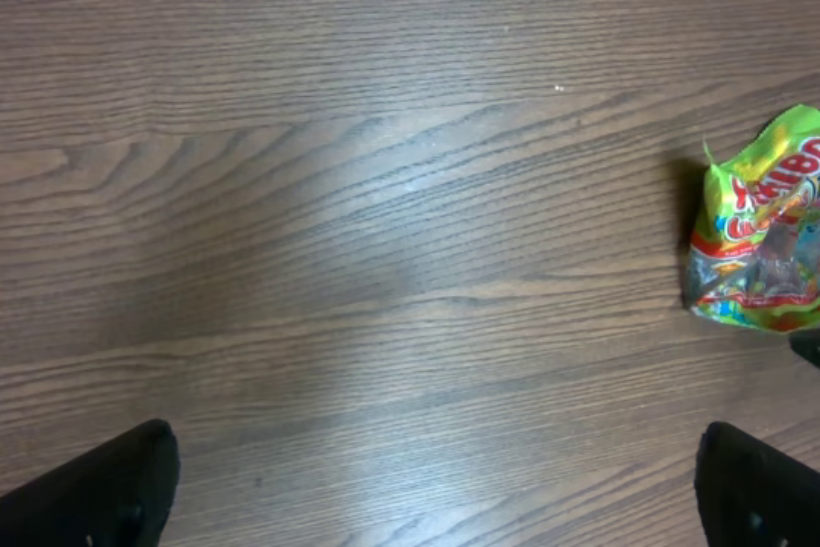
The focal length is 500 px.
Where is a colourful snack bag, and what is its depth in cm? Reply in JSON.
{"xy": [756, 287], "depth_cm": 37.7}
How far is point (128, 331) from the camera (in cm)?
30.5
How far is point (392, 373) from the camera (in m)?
0.341
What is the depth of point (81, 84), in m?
0.283
